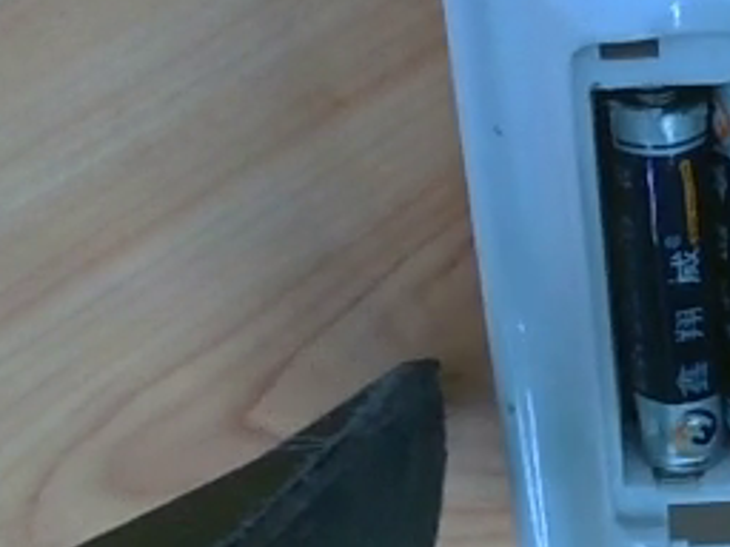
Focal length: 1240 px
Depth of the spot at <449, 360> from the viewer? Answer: Around 15.4 centimeters
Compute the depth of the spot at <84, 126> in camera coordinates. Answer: Around 15.0 centimeters
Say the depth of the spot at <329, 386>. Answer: Around 15.9 centimeters
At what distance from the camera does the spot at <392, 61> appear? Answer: Around 13.8 centimeters
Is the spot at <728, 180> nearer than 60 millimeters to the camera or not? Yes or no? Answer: No
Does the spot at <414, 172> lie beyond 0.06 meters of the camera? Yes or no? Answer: Yes
